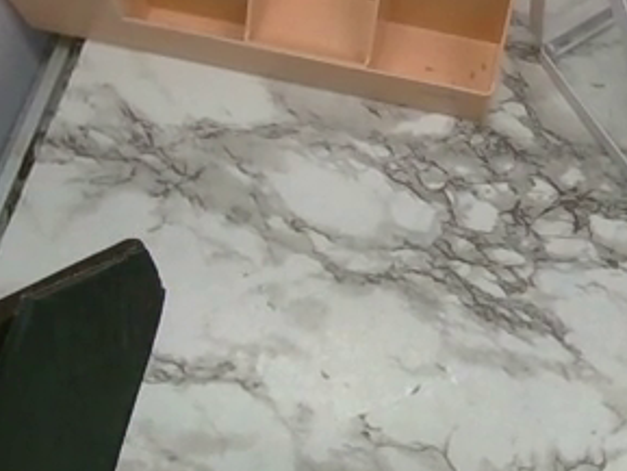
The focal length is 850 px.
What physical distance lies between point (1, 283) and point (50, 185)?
2.65 inches

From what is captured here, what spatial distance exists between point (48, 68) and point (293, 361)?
0.274 meters

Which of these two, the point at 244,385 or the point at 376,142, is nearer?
the point at 244,385

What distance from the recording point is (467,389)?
1.705 feet

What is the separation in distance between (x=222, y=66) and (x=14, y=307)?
1.606 ft

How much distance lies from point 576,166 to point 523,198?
4.3cm

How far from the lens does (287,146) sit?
574mm

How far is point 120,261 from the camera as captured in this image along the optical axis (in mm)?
142

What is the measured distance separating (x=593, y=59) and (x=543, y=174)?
9.7 centimetres

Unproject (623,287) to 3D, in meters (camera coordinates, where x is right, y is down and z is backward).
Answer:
(0.198, 0.034, -0.528)

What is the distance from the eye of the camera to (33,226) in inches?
22.54

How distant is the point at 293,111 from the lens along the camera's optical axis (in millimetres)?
581

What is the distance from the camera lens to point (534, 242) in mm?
541

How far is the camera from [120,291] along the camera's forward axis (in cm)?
14.2

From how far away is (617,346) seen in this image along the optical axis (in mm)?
518

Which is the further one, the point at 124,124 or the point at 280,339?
the point at 124,124

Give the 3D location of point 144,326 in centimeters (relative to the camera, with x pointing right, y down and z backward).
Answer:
(-2.8, 1.5, -15.2)

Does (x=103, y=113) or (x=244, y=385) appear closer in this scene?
(x=244, y=385)

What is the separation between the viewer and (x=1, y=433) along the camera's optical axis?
0.108 meters

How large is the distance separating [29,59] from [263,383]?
287 millimetres

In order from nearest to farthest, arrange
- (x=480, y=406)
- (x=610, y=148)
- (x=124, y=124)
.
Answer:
(x=480, y=406)
(x=610, y=148)
(x=124, y=124)

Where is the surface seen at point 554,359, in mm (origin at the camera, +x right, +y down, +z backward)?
(149, 77, -520)

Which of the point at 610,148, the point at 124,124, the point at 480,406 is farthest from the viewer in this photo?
the point at 124,124
